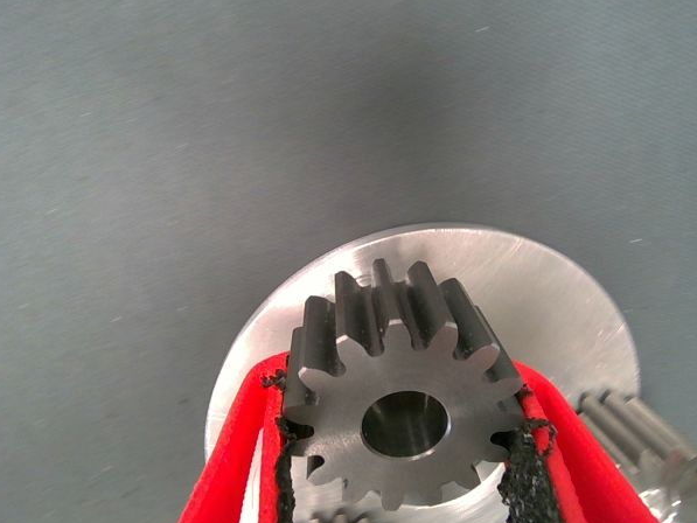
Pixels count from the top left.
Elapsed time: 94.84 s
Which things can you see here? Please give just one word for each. Gear, disc, fingers, surface
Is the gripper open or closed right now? Partly open, around a gear
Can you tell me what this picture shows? A metal gear with a hole through its middle sits between two red gripper fingers, above a round silvery disc on a grey surface, with another toothed metal part at the lower right.
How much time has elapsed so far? The elapsed time is 94.84 s.
How far apart, point to point, are the point @ (378,328) and the disc @ (518,280)? 2.6 inches
